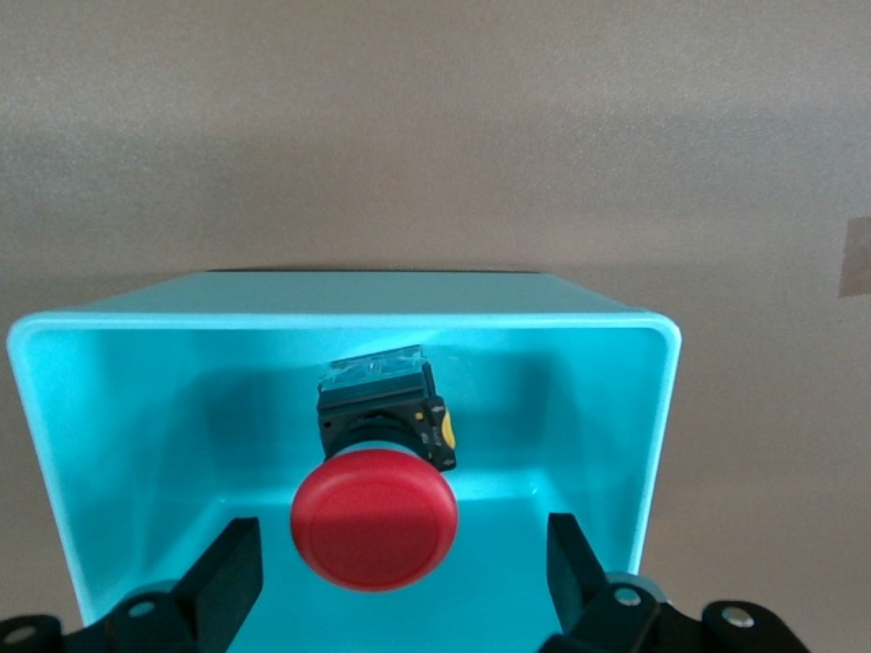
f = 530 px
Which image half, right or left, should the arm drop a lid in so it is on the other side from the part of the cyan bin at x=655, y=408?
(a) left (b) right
a
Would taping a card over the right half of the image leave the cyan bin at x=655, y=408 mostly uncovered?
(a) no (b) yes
a
